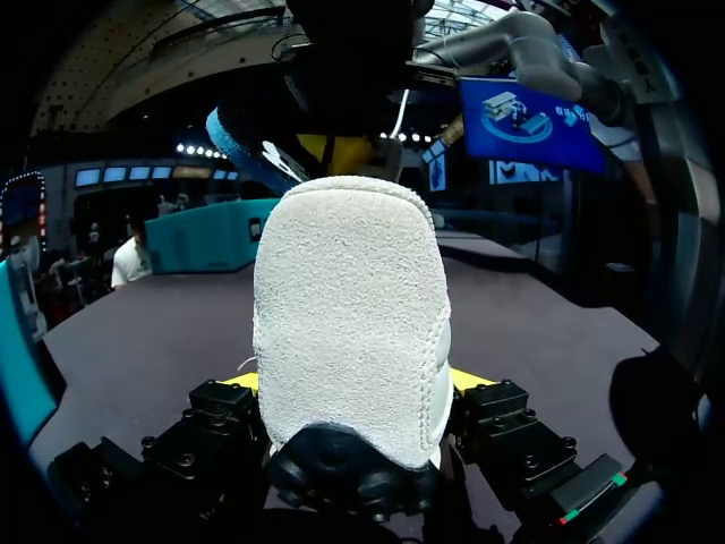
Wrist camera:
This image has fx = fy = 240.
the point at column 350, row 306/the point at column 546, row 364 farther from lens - the point at column 546, row 364
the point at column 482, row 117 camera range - 119.5 cm
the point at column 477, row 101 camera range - 116.9 cm
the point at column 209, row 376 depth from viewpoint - 15.3 cm
